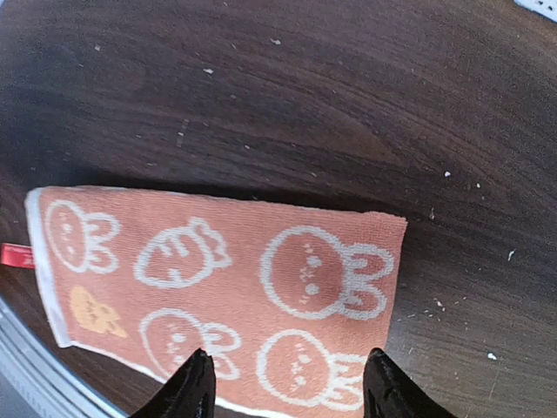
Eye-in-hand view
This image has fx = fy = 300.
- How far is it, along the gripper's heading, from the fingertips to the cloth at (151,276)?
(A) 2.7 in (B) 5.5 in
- A
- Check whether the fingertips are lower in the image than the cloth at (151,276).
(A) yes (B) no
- A
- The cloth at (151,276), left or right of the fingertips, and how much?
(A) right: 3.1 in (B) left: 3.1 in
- B
